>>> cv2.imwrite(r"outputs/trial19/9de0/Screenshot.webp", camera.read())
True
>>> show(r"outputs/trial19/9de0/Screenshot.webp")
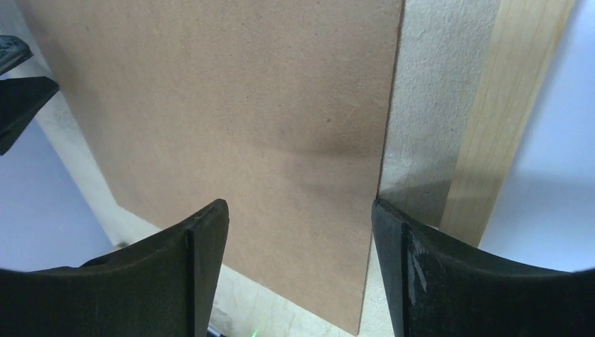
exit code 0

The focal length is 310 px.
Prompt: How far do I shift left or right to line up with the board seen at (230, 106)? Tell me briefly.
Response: That's 38 mm to the left.

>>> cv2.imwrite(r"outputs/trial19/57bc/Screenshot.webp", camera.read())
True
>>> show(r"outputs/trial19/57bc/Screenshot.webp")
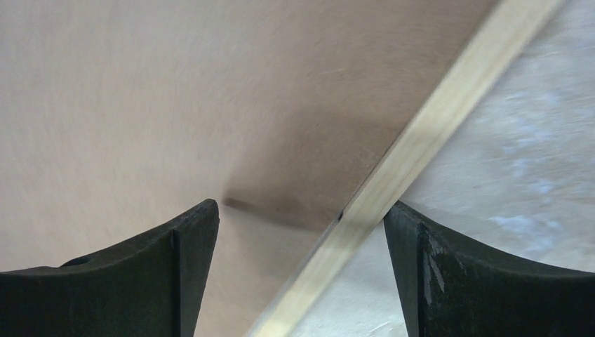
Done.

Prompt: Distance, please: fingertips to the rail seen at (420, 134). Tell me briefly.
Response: Close to 64 mm.

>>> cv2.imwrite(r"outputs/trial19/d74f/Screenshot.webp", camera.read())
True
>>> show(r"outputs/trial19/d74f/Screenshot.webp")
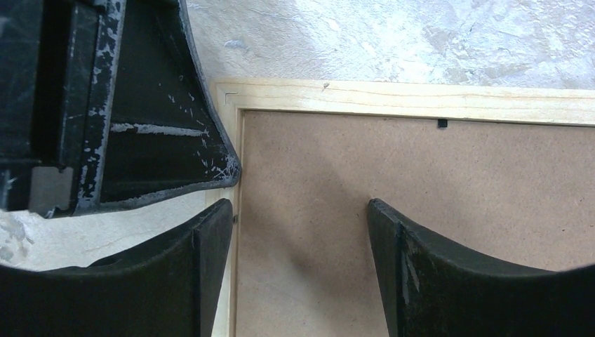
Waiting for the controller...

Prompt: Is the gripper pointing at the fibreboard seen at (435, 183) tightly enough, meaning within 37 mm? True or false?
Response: false

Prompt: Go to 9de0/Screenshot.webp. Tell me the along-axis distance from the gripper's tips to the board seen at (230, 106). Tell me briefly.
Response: 51 mm in the pointing direction.

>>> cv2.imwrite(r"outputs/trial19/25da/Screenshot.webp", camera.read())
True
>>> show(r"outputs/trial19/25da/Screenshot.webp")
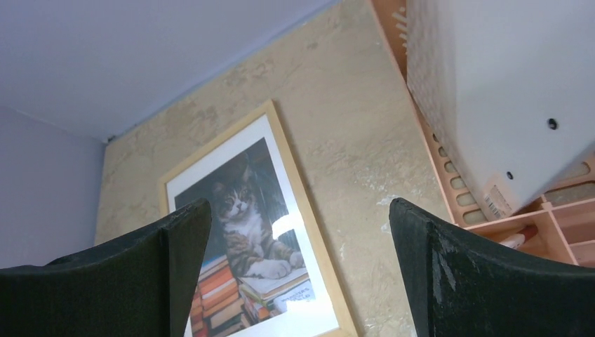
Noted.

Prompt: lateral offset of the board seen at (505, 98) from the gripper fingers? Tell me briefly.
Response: That's 154 mm to the right.

